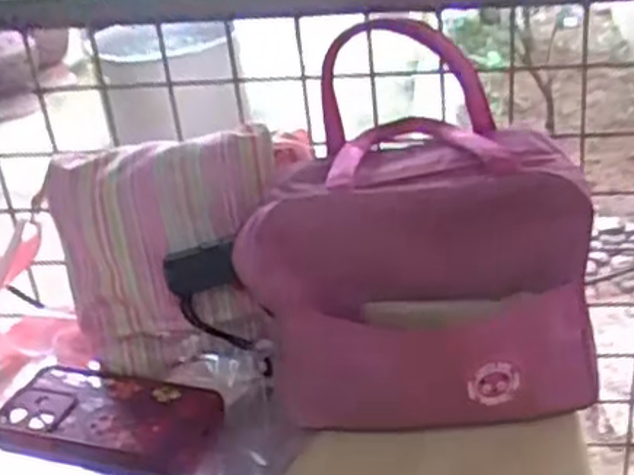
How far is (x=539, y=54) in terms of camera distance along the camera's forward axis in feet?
2.633

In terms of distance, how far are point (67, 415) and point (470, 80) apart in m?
0.396

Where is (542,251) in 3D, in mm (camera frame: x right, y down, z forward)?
(161, 10, 640)

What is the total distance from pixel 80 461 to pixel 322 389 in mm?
189

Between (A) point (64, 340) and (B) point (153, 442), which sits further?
(A) point (64, 340)

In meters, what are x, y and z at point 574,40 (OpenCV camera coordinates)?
(0.226, -0.173, 0.785)

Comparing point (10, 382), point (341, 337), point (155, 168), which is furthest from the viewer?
point (10, 382)

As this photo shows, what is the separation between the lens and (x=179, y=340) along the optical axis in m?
0.731

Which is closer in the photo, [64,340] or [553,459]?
[553,459]

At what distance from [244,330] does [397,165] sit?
0.182 metres

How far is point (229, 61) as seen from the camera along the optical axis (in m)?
0.750

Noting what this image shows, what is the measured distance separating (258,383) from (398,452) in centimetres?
14.2

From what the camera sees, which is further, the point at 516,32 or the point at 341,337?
the point at 516,32

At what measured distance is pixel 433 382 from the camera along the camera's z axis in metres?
0.638

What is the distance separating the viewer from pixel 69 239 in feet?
2.443

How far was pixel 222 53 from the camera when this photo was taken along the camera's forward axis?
0.749 metres

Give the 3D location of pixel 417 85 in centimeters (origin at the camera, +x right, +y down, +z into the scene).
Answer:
(8.8, -13.3, 79.0)

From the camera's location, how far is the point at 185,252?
0.707 meters

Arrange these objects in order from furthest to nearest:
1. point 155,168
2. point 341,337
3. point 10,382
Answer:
1. point 10,382
2. point 155,168
3. point 341,337

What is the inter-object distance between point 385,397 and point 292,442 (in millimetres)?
88

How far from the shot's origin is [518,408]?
2.122 ft

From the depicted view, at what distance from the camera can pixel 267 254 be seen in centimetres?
64.6

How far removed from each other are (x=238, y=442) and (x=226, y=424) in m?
0.018
